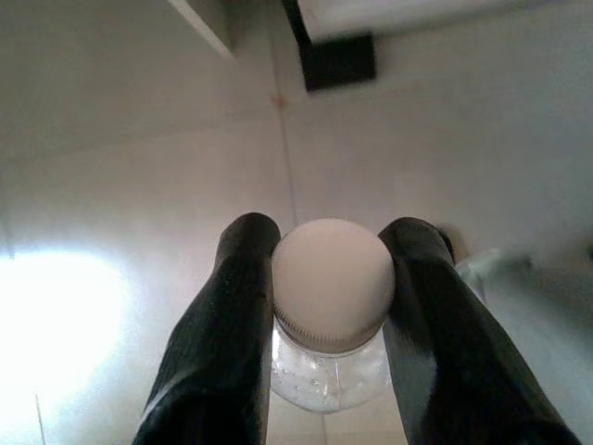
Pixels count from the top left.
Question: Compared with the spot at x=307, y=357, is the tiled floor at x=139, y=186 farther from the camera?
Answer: Yes

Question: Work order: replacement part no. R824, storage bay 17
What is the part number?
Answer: The part number is R824.

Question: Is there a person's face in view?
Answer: No, there isn't.

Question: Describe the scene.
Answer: Two black gripper fingers hold a clear container with a round, whitish ridged cap, seen from above. Below is a pale tiled floor with a bright patch of glare on the left. A black object and some blurry pale shapes are visible near the edges.

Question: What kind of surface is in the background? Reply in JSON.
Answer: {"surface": "tiled floor", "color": "light beige-grey"}

